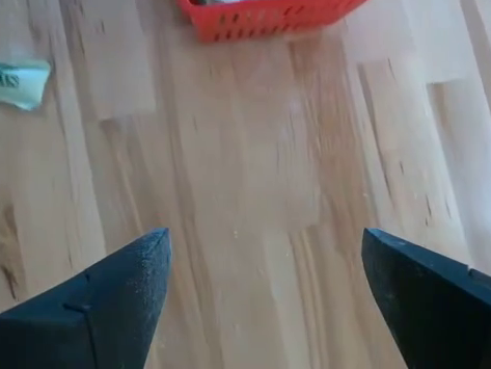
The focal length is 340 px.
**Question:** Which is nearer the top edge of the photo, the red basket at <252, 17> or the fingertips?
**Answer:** the red basket at <252, 17>

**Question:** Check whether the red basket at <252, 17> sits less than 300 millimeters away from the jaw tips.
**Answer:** yes

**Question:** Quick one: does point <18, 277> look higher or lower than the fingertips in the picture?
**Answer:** lower

